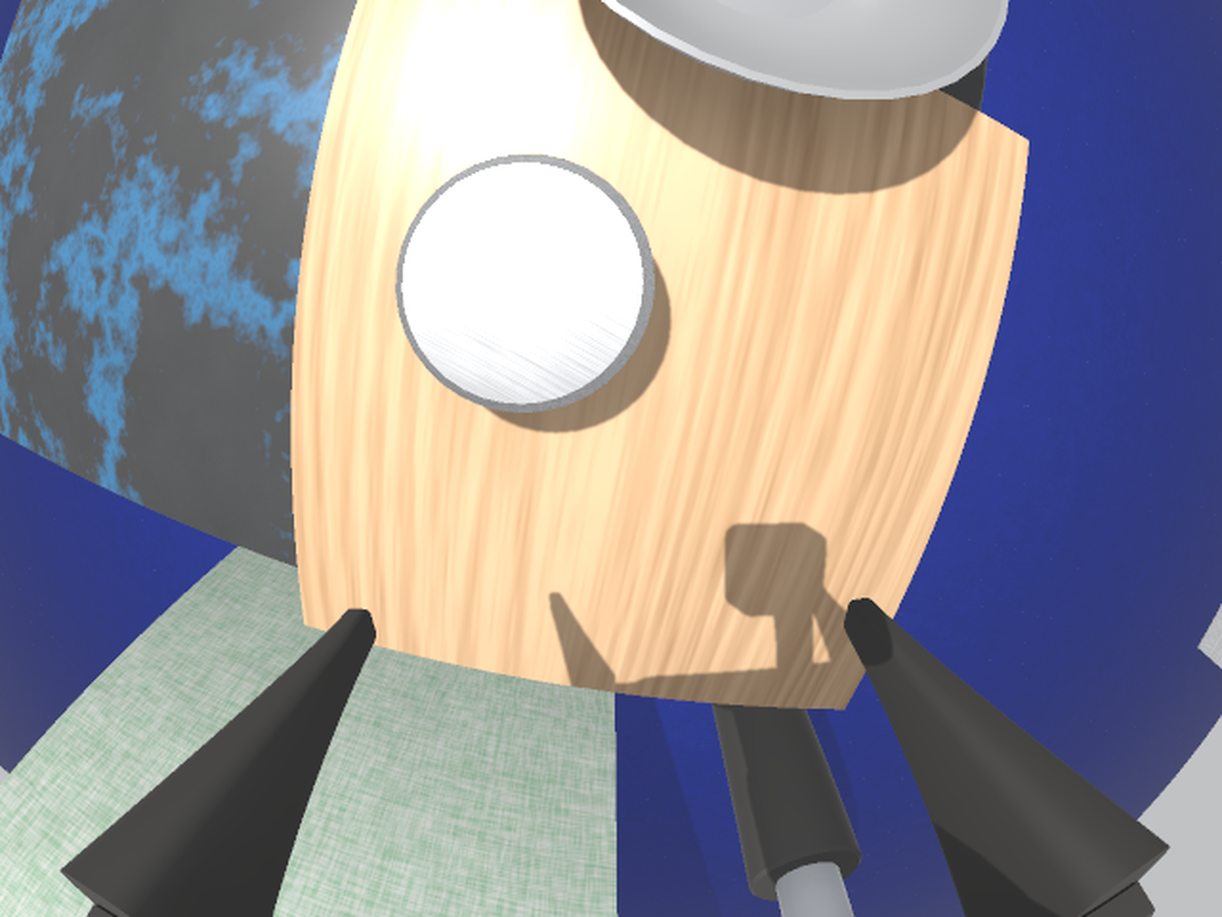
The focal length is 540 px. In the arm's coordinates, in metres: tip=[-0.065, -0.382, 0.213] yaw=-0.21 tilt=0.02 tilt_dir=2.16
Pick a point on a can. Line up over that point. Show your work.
Can: pixel (526, 283)
Spot straight below the gripper: (610, 447)
Error right in the picture ≈ -0.025 m
Error up in the picture ≈ 0.064 m
Picture right, in the arm's axes = (cos(yaw), sin(yaw)) = (cos(-0.21), sin(-0.21)) = (0.978, -0.208)
Picture up, in the arm's axes = (-sin(yaw), cos(yaw)) = (0.208, 0.978)
Move = error right × picture right + error up × picture up = -0.025 × (0.978, -0.208) + 0.064 × (0.208, 0.978) = (-0.011, 0.068) m
Goal = tip + move = (-0.065, -0.382) + (-0.011, 0.068) = (-0.076, -0.314) m
Length of the move = √((-0.011)² + 0.068²) = 0.069 m
Lined up before moving (within 0.02 m)? 0.069 ≥ 0.02, so no
